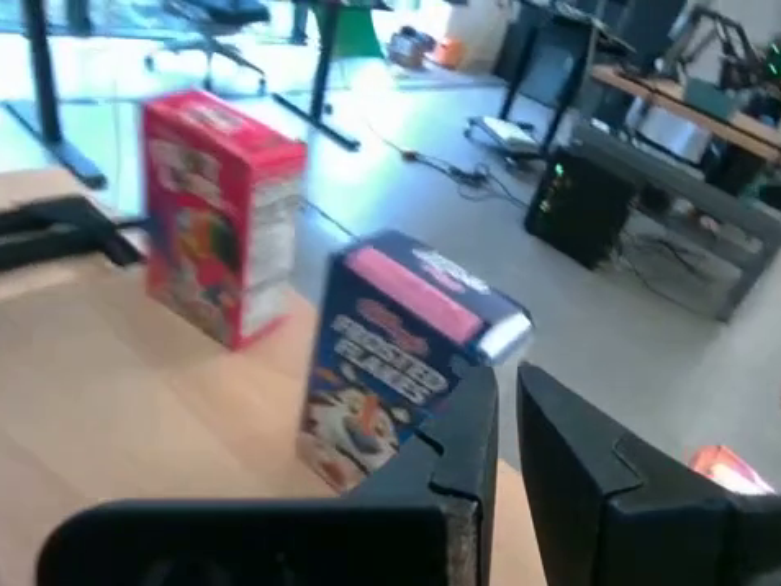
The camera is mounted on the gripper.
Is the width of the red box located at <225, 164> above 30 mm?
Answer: yes
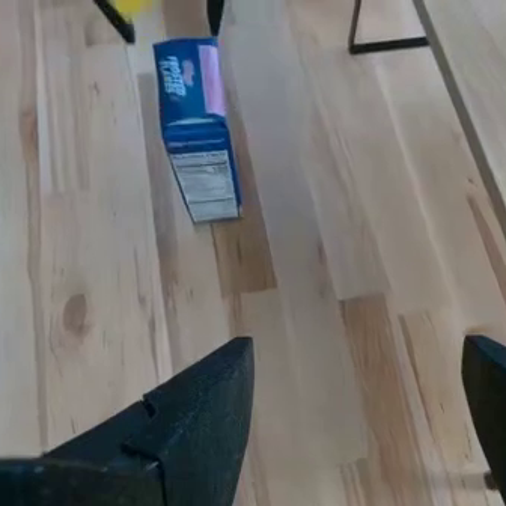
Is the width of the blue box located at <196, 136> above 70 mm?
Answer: no
